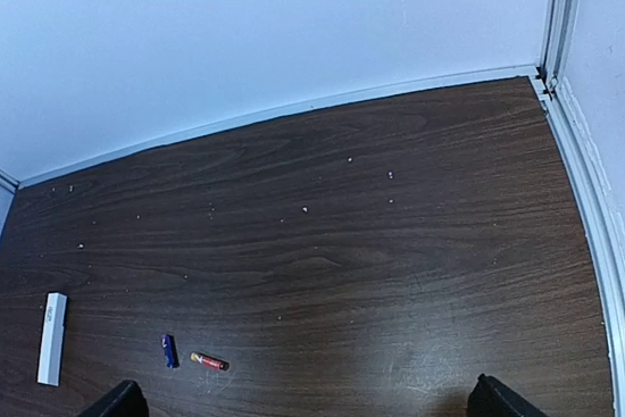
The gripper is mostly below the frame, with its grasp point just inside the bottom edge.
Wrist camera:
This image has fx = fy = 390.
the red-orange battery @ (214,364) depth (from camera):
0.412 meters
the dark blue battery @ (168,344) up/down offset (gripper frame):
down by 0.254 meters
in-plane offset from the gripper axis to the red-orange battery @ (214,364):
left by 0.104 meters, then down by 0.248 meters
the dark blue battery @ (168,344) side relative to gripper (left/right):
left
